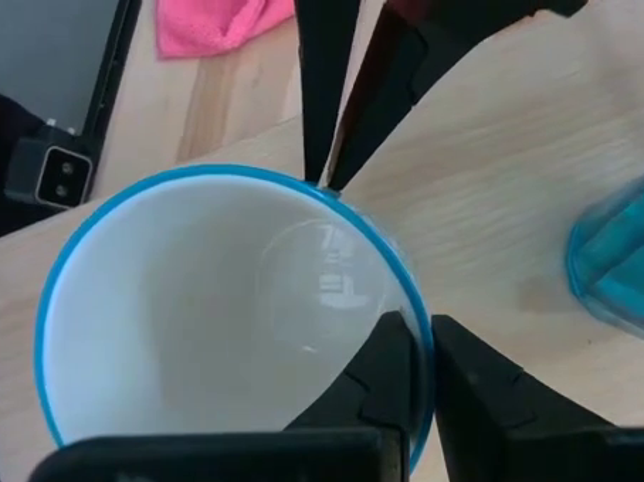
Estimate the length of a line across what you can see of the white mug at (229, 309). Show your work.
Actual span ≈ 8.6 cm
Endpoints: (41, 298), (428, 321)
Span in pixels = √((428 - 41)² + (321 - 298)²) = 388 px
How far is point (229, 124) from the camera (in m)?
0.380
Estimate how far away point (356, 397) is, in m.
0.066
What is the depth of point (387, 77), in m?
0.118
